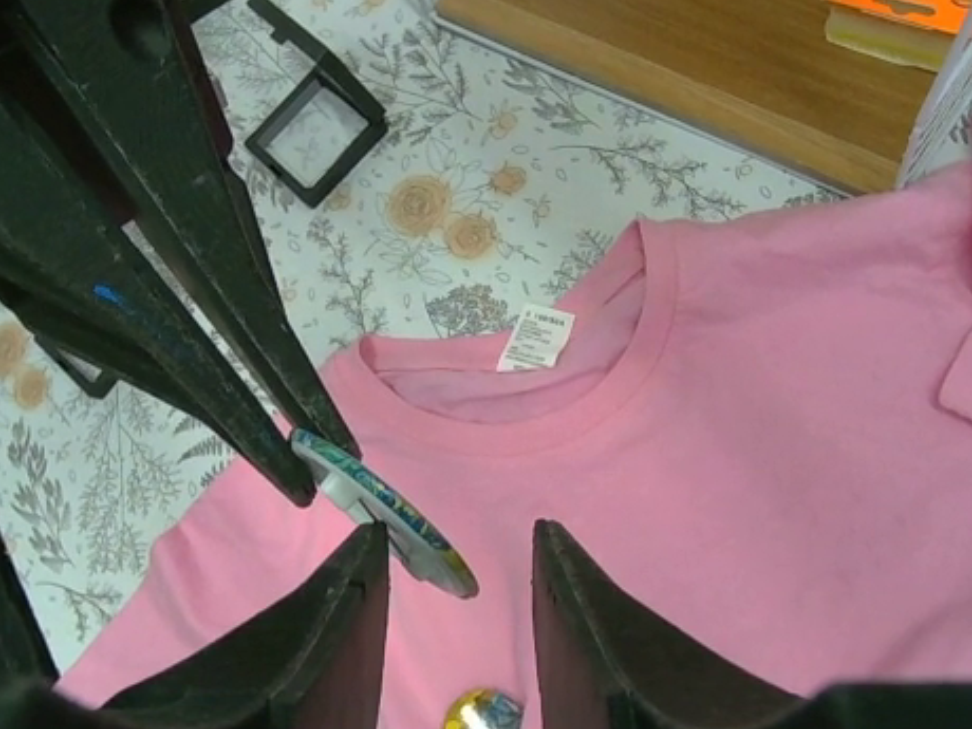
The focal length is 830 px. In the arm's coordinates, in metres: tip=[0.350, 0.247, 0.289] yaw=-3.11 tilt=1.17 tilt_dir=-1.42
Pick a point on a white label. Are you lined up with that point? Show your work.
White label: at (541, 332)
Where the gripper would land if lowered vertically: (462, 538)
Error right in the image ~ -0.036 m (measured parallel to the ground, though from here the point appears right of the landing spot)
Error up in the image ~ 0.149 m
Image right, in the arm's axes = (cos(yaw), sin(yaw)) = (cos(-3.11), sin(-3.11)) = (-1.000, -0.032)
Image up, in the arm's axes = (-sin(yaw), cos(yaw)) = (0.032, -1.000)
Move = error right * image right + error up * image up = -0.036 * (-1.000, -0.032) + 0.149 * (0.032, -1.000) = (0.041, -0.148) m
Goal = tip + move = (0.350, 0.247) + (0.041, -0.148) = (0.391, 0.099) m
Length of the move = sqrt(0.041**2 + (-0.148)**2) = 0.154 m
Lined up (within 0.02 m)? 0.154 >= 0.02, so no
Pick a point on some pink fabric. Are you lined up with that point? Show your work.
Pink fabric: at (842, 432)
Where the gripper would land if lowered vertically: (462, 538)
Error right in the image ~ 0.105 m
Error up in the image ~ 0.085 m
Image right, in the arm's axes = (cos(yaw), sin(yaw)) = (cos(-3.11), sin(-3.11)) = (-1.000, -0.032)
Image up, in the arm's axes = (-sin(yaw), cos(yaw)) = (0.032, -1.000)
Move = error right * image right + error up * image up = 0.105 * (-1.000, -0.032) + 0.085 * (0.032, -1.000) = (-0.102, -0.088) m
Goal = tip + move = (0.350, 0.247) + (-0.102, -0.088) = (0.248, 0.159) m
Length of the move = sqrt((-0.102)**2 + (-0.088)**2) = 0.135 m
Lined up (within 0.02 m)? 0.135 >= 0.02, so no
